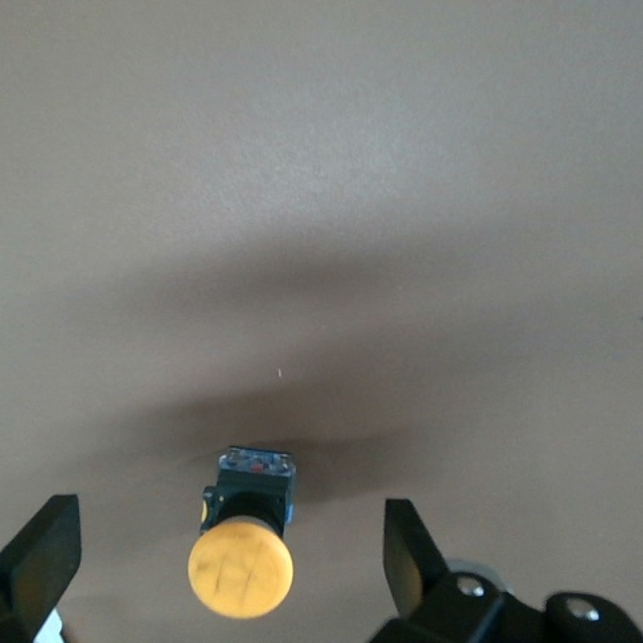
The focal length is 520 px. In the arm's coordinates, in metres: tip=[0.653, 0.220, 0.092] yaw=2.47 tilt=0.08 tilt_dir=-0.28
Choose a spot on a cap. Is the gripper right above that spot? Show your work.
Cap: at (241, 567)
Where the gripper would land: (262, 414)
Gap right in the image ≈ -0.002 m
Gap up in the image ≈ -0.032 m
Image right, in the arm's axes = (cos(yaw), sin(yaw)) = (cos(2.47), sin(2.47)) = (-0.783, 0.622)
Image up, in the arm's axes = (-sin(yaw), cos(yaw)) = (-0.622, -0.783)
Move = gap right · image right + gap up · image up = -0.002 · (-0.783, 0.622) + (-0.032) · (-0.622, -0.783) = (0.021, 0.024) m
Target = tip + move = (0.653, 0.220) + (0.021, 0.024) = (0.674, 0.244) m
Distance to move = √(0.021² + 0.024²) = 0.032 m
Lined up (within 0.02 m)? 0.032 ≥ 0.02, so no
